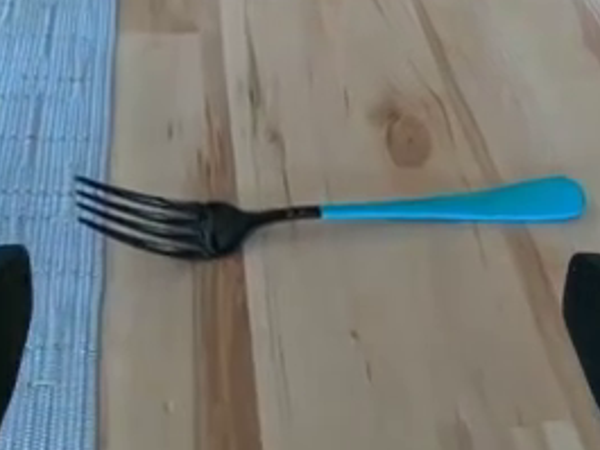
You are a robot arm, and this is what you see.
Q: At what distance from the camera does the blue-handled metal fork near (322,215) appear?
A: Around 0.243 m.
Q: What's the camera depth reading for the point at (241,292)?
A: Around 0.223 m.
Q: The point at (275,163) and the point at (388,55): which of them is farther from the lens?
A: The point at (388,55).
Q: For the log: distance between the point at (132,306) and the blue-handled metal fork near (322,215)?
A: Around 0.069 m.
